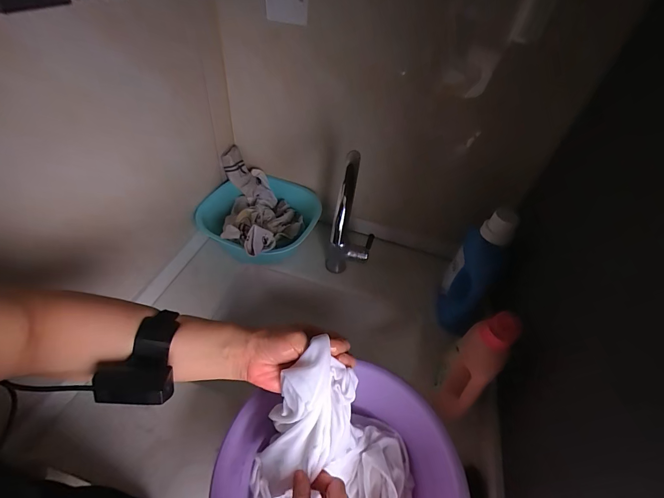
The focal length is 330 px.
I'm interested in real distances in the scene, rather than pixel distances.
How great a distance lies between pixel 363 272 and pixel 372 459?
16.41 inches

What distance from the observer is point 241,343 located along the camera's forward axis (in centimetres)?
36.9

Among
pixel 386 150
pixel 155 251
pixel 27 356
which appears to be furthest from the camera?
pixel 386 150

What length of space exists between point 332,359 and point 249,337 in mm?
98

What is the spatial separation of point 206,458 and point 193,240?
45.6cm

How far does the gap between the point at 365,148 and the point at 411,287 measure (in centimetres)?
68.7

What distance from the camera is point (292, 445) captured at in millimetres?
385

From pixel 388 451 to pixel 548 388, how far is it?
0.910 feet

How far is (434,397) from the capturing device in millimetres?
609

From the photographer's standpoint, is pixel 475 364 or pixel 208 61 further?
pixel 208 61

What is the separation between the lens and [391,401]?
0.546 m

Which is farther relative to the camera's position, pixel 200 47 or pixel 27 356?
pixel 200 47

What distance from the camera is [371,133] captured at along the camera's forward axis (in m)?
1.260

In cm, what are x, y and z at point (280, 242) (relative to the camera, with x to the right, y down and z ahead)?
(-12.5, -1.6, 79.0)

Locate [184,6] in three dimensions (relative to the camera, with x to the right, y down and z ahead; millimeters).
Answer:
(-245, -401, 542)

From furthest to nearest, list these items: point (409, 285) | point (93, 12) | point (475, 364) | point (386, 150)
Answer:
point (386, 150) → point (409, 285) → point (475, 364) → point (93, 12)

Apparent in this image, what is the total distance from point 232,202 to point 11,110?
19.45 inches

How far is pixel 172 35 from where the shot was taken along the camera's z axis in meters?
0.573

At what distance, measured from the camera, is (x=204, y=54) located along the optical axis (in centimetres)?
62.8

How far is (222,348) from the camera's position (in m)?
0.365

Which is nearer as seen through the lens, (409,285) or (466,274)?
(466,274)

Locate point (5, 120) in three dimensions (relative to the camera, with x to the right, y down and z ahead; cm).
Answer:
(-35.7, -14.0, 35.7)

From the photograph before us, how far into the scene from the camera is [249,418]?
1.539ft
